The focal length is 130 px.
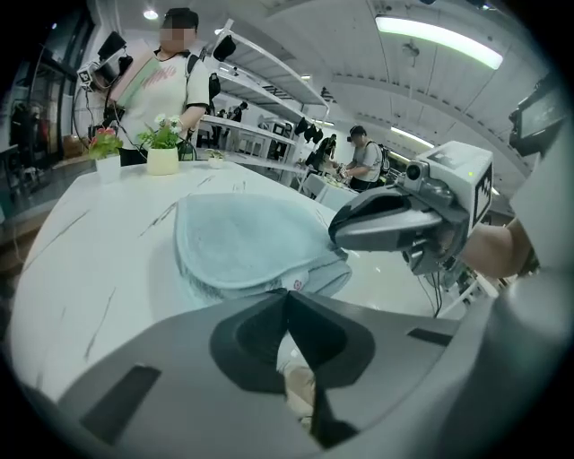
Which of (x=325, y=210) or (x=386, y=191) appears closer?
(x=386, y=191)

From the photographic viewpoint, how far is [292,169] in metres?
2.13

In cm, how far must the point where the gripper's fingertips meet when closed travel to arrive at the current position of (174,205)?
25.8

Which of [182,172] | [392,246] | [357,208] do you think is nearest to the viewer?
[392,246]

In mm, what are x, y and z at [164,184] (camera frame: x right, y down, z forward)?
(-308, -107, 265)

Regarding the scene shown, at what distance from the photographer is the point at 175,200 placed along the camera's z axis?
225 millimetres

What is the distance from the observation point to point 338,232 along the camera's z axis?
0.380 ft

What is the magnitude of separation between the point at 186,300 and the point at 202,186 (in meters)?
0.30

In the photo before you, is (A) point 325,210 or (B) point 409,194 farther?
(A) point 325,210

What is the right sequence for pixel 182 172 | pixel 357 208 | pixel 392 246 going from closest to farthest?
pixel 392 246, pixel 357 208, pixel 182 172

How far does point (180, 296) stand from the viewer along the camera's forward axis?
0.332ft

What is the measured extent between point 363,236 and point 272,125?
201.4 cm

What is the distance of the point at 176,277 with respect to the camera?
11.4 cm

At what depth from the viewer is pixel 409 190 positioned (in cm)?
11.8

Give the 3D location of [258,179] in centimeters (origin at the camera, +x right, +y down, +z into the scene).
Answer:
(-10.7, -18.0, 49.9)

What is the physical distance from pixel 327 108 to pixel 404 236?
2.72 metres

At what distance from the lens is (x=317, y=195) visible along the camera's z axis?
5.484 feet

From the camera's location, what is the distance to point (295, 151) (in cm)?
252.1

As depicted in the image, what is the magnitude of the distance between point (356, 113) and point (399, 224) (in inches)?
206.60

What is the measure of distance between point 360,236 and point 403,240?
1.60 inches

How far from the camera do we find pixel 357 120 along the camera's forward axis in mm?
3421

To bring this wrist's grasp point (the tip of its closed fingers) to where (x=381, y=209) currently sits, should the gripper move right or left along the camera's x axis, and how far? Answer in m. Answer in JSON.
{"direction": "right", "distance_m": 0.107}

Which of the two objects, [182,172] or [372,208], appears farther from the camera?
[182,172]

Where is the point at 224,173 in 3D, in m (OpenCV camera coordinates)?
(-0.226, -0.194, 0.453)

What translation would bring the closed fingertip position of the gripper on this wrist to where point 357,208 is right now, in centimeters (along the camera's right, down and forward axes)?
(6.8, -7.3, 2.4)
